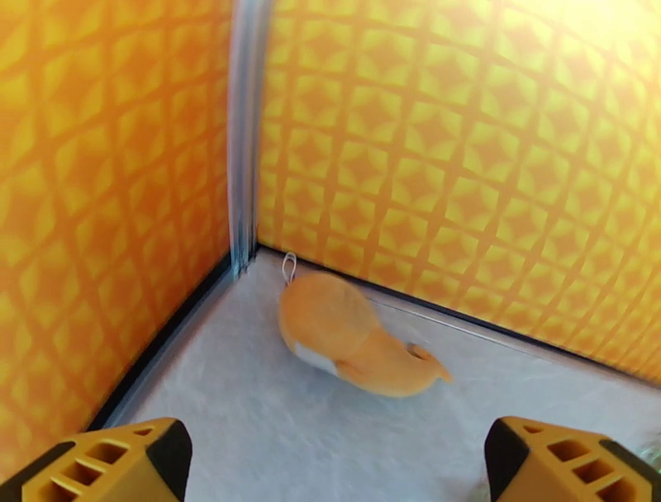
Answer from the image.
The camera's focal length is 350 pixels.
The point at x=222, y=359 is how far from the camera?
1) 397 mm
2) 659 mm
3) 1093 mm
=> 1
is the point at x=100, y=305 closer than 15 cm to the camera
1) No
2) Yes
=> 1
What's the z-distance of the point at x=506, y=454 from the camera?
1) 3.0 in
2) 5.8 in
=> 1
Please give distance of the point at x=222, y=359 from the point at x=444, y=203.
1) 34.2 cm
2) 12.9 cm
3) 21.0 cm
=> 1
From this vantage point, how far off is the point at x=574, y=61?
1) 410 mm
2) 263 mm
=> 2
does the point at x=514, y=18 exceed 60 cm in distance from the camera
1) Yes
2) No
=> 2
